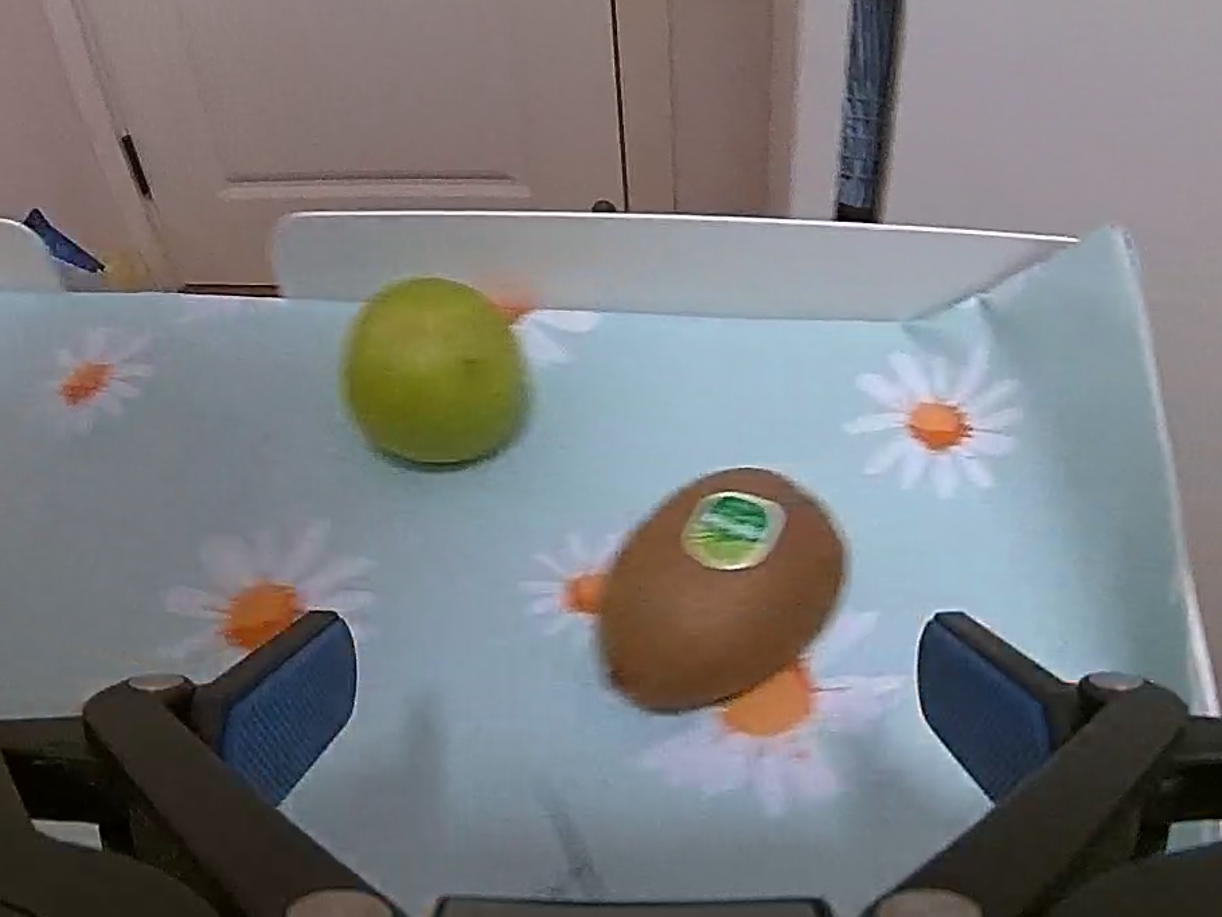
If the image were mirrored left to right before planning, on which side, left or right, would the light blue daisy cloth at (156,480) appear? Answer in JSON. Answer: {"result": "right"}
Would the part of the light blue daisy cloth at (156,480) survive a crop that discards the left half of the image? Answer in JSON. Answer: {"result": "no"}
